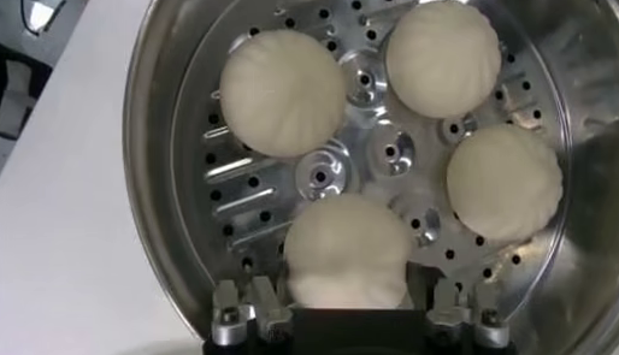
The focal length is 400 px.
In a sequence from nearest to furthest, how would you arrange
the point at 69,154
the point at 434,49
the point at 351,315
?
the point at 351,315, the point at 434,49, the point at 69,154

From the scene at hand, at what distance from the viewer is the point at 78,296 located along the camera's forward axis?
0.37m

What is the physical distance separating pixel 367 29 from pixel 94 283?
329 millimetres

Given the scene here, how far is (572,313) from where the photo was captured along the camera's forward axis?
236 mm

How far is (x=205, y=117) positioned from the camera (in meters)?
0.25

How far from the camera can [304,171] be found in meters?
0.26

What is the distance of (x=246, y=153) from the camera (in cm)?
25.6

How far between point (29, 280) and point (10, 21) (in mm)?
758

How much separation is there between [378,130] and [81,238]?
11.63 inches

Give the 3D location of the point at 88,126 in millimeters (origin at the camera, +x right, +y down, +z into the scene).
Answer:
(-210, -48, 385)

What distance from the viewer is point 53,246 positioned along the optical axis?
372 millimetres

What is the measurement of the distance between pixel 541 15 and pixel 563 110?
0.07 meters

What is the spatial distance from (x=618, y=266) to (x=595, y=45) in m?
0.14

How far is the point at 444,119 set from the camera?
267mm

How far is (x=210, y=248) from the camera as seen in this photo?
25.9cm

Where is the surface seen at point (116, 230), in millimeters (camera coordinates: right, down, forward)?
(-183, 50, 382)

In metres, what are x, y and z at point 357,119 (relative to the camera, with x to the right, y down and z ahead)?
(0.032, -0.038, 0.262)

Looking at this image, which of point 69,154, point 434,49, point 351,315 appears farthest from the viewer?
point 69,154

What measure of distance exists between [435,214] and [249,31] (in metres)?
0.17

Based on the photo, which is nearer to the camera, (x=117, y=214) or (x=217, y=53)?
(x=217, y=53)

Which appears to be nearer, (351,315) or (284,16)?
(351,315)

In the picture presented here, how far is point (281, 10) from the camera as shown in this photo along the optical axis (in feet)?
0.86
